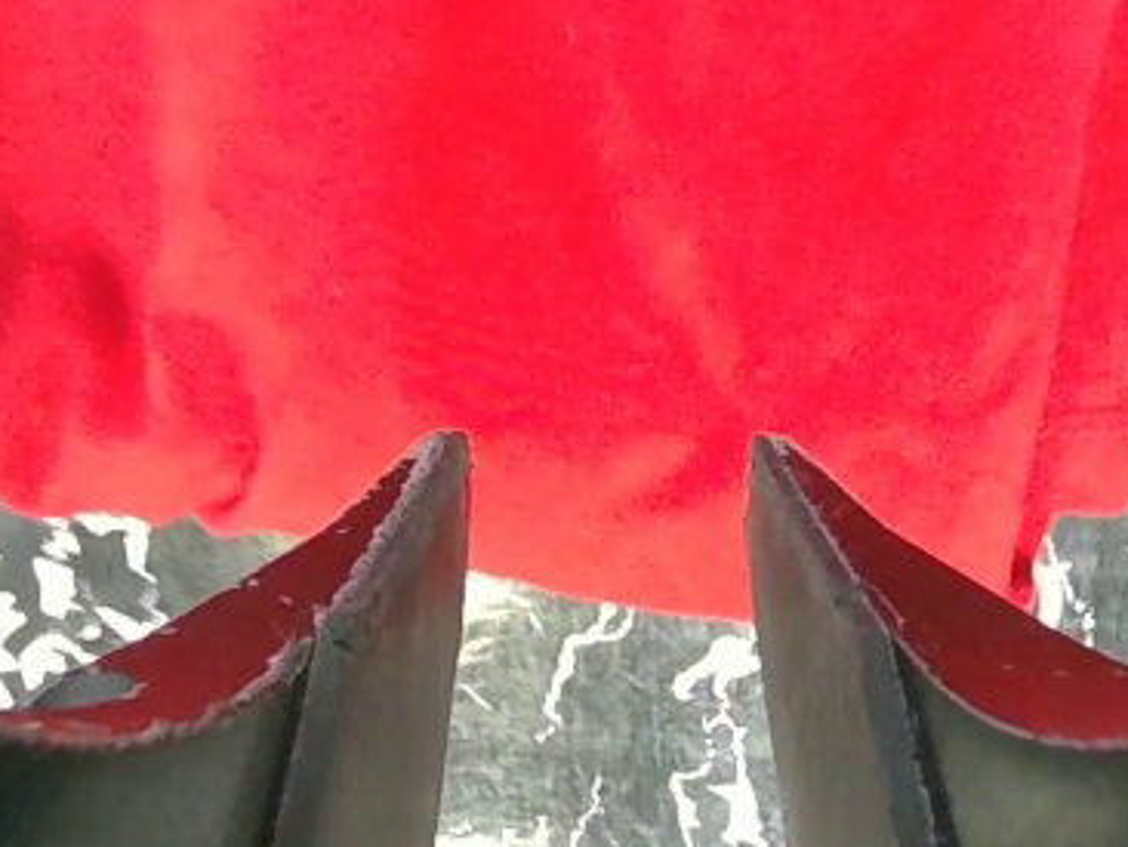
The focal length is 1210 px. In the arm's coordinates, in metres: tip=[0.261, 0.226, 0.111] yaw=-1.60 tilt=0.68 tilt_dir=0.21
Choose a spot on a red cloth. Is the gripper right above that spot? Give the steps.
Red cloth: at (608, 16)
Going straight down, the gripper lands at: (682, 334)
Error right in the picture ≈ -0.012 m
Error up in the picture ≈ 0.055 m
Picture right, in the arm's axes = (cos(yaw), sin(yaw)) = (cos(-1.60), sin(-1.60)) = (-0.029, -1.000)
Picture up, in the arm's axes = (-sin(yaw), cos(yaw)) = (1.000, -0.029)
Move = error right * picture right + error up * picture up = -0.012 * (-0.029, -1.000) + 0.055 * (1.000, -0.029) = (0.055, 0.010) m
Target = tip + move = (0.261, 0.226) + (0.055, 0.010) = (0.316, 0.236) m
Distance to move = sqrt(0.055^2 + 0.010^2) = 0.056 m
Lined up (within 0.02 m)? 0.056 >= 0.02, so no
